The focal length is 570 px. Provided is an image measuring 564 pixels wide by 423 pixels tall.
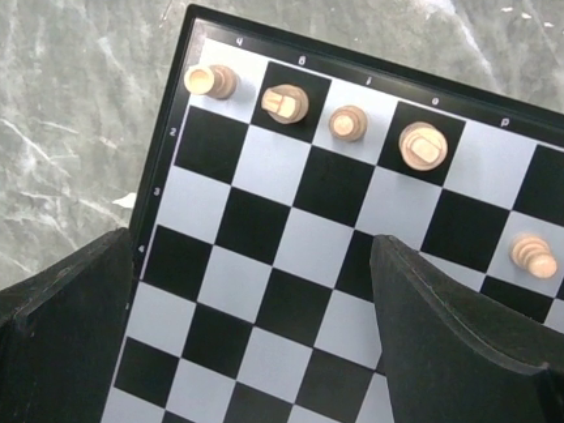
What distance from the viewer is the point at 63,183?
314mm

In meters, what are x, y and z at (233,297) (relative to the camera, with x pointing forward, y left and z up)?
(0.289, 0.025, -0.043)

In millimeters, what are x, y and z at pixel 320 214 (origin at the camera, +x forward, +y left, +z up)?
(273, -18, -1)

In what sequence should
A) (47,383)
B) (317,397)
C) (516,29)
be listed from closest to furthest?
1. (47,383)
2. (516,29)
3. (317,397)

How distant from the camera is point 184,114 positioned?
0.908 feet

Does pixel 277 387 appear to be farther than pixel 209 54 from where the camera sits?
Yes

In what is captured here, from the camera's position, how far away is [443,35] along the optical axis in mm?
263

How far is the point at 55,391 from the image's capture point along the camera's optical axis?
9.9 cm

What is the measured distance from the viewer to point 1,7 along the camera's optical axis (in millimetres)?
302

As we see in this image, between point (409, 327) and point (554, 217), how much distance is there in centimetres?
17.6

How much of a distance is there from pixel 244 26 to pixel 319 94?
0.159 ft

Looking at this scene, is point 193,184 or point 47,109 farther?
point 47,109

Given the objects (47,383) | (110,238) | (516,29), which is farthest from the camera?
(516,29)

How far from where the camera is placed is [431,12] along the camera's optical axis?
26.3 centimetres

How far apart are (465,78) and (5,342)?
9.34 inches

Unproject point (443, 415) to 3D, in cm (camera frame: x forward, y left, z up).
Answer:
(8.8, -2.4, -3.1)

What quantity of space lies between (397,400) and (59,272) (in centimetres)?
7.3

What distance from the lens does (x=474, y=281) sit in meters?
0.265

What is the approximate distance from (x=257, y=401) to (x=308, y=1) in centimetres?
20.3

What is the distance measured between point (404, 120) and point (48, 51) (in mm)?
194

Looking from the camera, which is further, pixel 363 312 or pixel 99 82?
pixel 99 82

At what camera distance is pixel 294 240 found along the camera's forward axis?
0.910 feet

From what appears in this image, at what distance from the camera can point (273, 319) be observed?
28.7 cm
